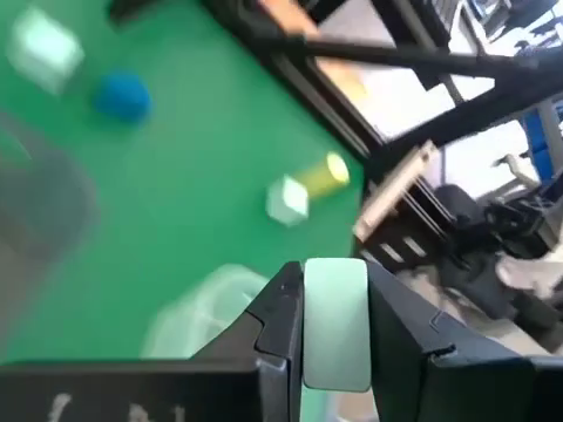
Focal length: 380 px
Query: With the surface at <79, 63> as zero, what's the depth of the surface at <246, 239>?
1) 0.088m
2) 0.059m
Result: 2)
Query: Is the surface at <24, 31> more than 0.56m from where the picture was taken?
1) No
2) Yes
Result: 1)
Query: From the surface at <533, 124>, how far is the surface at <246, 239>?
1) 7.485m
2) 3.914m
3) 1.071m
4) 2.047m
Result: 2)
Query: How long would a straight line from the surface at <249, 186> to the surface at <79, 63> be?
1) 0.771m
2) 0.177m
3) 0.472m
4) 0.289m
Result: 2)
